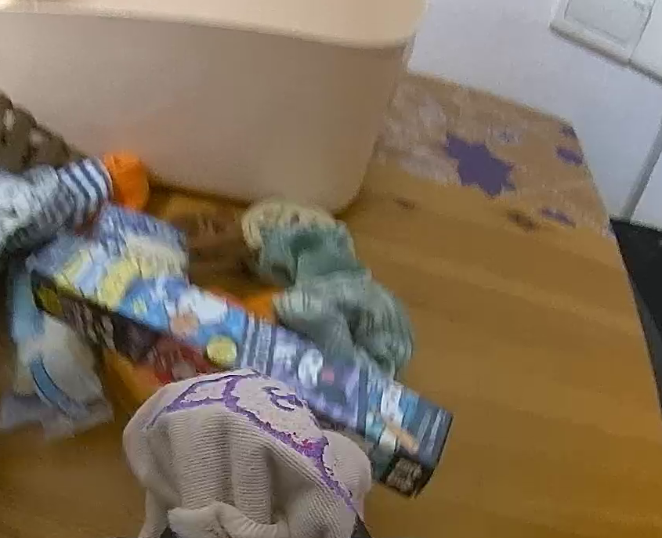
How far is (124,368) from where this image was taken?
0.656 feet

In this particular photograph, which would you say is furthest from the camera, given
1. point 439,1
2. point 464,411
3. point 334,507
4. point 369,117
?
point 439,1

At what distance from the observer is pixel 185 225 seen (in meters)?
0.288

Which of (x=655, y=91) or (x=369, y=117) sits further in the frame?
(x=655, y=91)

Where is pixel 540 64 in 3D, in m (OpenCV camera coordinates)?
(0.204, -0.205, 0.520)

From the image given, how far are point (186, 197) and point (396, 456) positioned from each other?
0.707 feet

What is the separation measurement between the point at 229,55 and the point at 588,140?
435 mm

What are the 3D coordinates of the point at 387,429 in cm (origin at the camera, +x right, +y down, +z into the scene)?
(1.8, 5.0, 17.8)

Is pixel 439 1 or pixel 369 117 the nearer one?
pixel 369 117

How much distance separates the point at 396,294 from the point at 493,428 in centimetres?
8.9

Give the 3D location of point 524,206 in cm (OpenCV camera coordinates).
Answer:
(13.9, -4.9, 40.6)

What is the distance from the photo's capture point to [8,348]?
0.782ft

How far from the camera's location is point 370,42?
0.254m

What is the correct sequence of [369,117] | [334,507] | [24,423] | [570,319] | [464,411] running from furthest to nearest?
[570,319], [369,117], [464,411], [24,423], [334,507]

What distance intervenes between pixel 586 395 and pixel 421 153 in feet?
0.715

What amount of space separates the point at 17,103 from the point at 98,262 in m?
0.169

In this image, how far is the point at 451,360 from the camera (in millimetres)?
284

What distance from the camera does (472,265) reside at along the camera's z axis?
34.2 centimetres

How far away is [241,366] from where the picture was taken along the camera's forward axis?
0.595 feet

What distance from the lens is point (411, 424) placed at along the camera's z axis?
0.596 ft

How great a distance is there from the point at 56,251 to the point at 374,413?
0.425 feet

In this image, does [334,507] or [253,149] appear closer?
[334,507]

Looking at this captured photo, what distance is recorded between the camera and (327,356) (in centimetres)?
19.3
